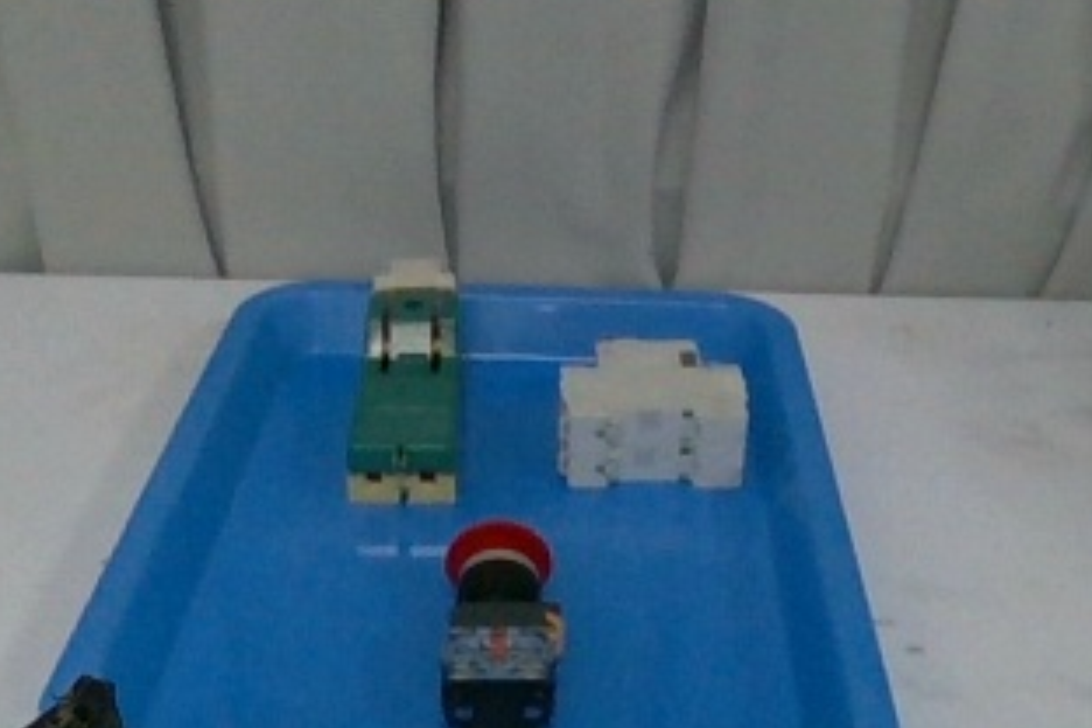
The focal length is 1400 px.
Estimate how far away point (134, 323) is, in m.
0.71
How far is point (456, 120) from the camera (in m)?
0.69
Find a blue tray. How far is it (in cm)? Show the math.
Position in the image: (260, 708)
Edges: (126, 533), (857, 558)
Apparent span = √((857 - 126)² + (558 - 533)²) = 731 px
Real span ≈ 26.4 cm
Depth = focal length × real span / apparent span = 1400 × 26.4 / 731 = 50.6 cm
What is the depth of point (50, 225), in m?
0.72
